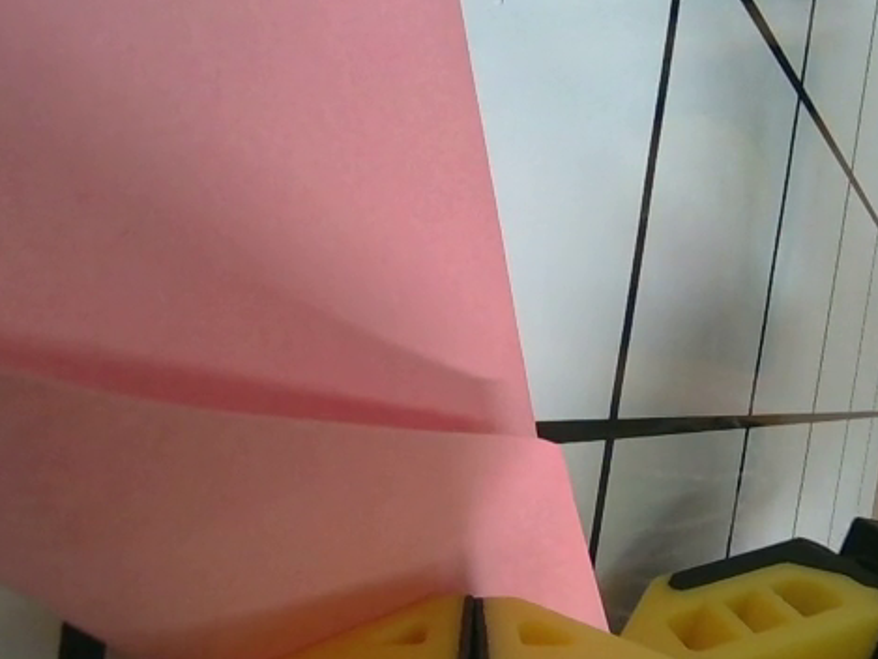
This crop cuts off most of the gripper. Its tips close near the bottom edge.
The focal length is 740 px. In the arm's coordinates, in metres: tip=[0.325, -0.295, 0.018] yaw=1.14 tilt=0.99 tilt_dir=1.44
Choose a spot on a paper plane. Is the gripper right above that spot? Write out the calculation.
Paper plane: pixel (206, 375)
Spot straight below the gripper: (421, 609)
Gap right in the image ~ -0.031 m
Gap up in the image ~ 0.038 m
Image right, in the arm's axes = (cos(yaw), sin(yaw)) = (cos(1.14), sin(1.14)) = (0.418, 0.909)
Image up, in the arm's axes = (-sin(yaw), cos(yaw)) = (-0.909, 0.418)
Move = gap right * image right + gap up * image up = -0.031 * (0.418, 0.909) + 0.038 * (-0.909, 0.418) = (-0.048, -0.012) m
Goal = tip + move = (0.325, -0.295) + (-0.048, -0.012) = (0.277, -0.307) m
Distance to move = sqrt((-0.048)**2 + (-0.012)**2) = 0.049 m
Lined up (within 0.02 m)? 0.049 >= 0.02, so no
